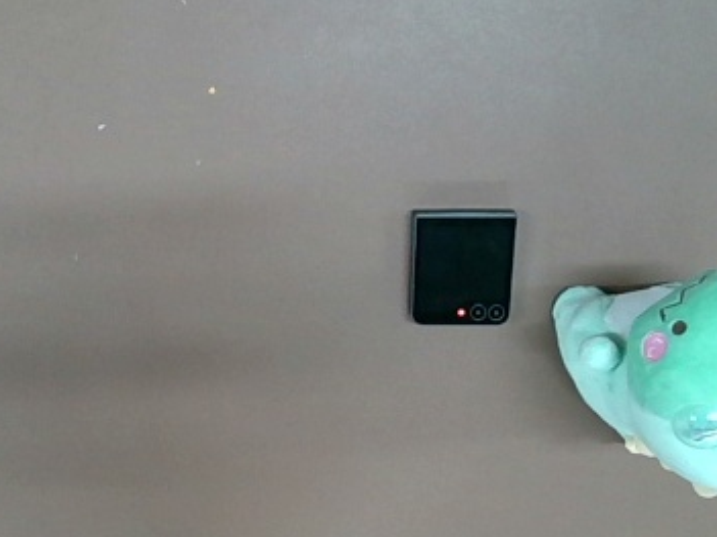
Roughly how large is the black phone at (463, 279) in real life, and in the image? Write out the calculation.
Real size ≈ 8.2 cm
Endpoints: (463, 211), (463, 323)
Size in pixels = 323 - 211 = 112 px
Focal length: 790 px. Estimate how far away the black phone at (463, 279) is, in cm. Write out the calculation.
Depth = focal length × real size / size in pixels = 790 × 8.2 / 112 = 57.8 cm
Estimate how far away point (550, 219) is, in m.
0.565
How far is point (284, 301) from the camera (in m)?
0.590
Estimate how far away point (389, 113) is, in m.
0.550
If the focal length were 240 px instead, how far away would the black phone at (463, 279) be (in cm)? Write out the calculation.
Depth = focal length × real size / size in pixels = 240 × 8.2 / 112 = 17.6 cm
